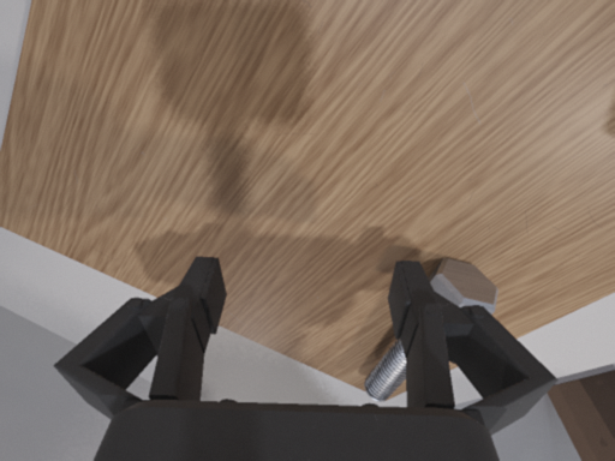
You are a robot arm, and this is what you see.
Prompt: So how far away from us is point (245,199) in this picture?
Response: About 16.7 cm from the camera.

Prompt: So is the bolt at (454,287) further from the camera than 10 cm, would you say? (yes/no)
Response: Yes.

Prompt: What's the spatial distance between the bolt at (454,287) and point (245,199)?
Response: approx 11.0 cm

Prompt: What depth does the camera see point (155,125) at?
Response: Point (155,125) sits about 14.5 cm away.

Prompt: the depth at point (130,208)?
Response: Maybe 17.3 cm.

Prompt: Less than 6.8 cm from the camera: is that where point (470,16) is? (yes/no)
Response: No.

